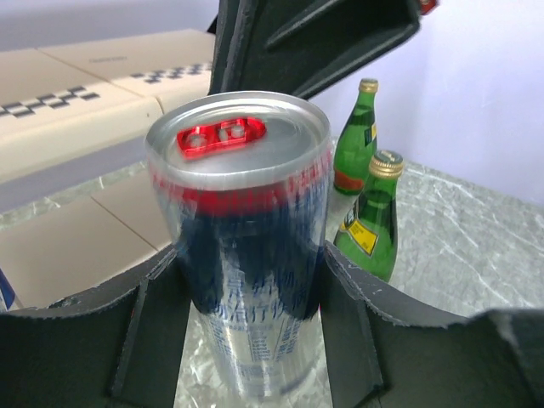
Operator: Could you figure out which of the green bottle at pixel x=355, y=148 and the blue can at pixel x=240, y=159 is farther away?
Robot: the green bottle
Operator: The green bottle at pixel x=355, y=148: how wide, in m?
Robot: 0.056 metres
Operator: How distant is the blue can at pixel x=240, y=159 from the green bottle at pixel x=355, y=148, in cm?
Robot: 47.4 centimetres
